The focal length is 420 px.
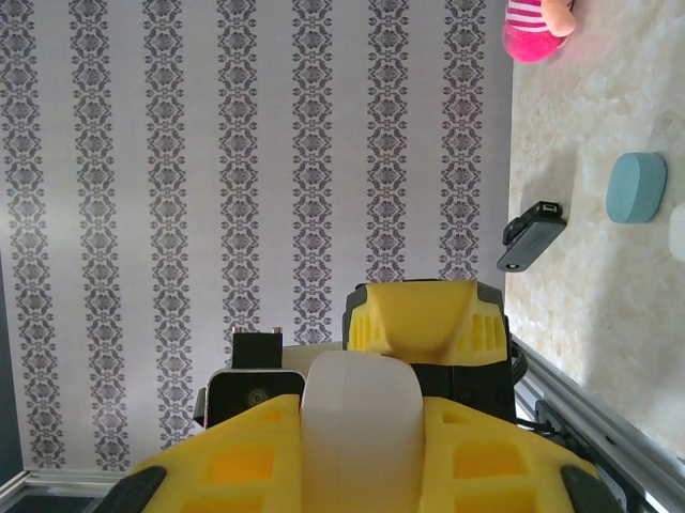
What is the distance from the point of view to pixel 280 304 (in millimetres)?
793

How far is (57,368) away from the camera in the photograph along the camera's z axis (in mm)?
823

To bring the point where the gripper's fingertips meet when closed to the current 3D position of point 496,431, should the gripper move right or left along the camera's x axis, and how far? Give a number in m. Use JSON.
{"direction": "right", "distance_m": 0.026}

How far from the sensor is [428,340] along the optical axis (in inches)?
4.39

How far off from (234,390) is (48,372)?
2.827 ft

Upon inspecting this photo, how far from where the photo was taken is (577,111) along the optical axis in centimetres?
47.4

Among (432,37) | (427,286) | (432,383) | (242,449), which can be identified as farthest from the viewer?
(432,37)

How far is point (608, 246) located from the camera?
1.354 feet

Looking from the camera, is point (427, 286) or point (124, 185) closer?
point (427, 286)

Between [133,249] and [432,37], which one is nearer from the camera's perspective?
[432,37]

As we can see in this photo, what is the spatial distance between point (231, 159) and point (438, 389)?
2.259 feet

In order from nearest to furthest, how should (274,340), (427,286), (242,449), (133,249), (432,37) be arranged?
(242,449)
(427,286)
(274,340)
(432,37)
(133,249)

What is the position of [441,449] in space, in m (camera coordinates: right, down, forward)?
(0.017, 0.032, 0.072)

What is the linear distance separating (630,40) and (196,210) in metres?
0.68

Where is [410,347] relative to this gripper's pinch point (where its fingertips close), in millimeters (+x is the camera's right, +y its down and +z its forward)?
(17, -12, 18)

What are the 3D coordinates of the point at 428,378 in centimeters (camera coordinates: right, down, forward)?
(3.5, 4.8, 17.0)

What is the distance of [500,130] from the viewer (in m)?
0.74

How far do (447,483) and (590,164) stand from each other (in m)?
0.47

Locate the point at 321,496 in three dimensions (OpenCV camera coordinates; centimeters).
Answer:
(-0.4, 4.5, 7.9)

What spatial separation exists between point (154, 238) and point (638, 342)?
29.65 inches

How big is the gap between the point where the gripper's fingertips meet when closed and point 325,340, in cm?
71.3

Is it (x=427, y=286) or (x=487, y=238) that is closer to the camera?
(x=427, y=286)

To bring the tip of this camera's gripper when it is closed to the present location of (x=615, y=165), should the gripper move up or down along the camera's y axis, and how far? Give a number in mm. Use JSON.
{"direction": "up", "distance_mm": 118}

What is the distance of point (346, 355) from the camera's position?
0.302 ft

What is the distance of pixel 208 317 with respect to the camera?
2.628ft

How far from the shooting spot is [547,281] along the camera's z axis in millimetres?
550

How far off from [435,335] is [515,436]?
0.139 ft
